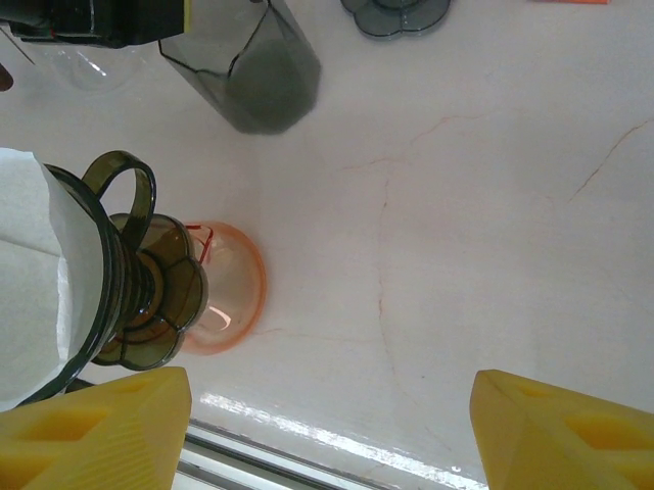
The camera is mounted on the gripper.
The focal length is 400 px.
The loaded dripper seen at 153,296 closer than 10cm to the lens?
No
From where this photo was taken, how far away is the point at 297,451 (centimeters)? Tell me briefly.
29.1cm, roughly.
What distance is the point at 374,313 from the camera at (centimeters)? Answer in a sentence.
That's 29.0cm.
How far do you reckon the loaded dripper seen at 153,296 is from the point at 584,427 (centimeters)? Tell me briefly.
21.1cm or so.
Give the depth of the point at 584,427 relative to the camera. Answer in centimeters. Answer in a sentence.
It's 7.0cm away.
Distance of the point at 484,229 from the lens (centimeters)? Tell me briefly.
27.8cm or so.
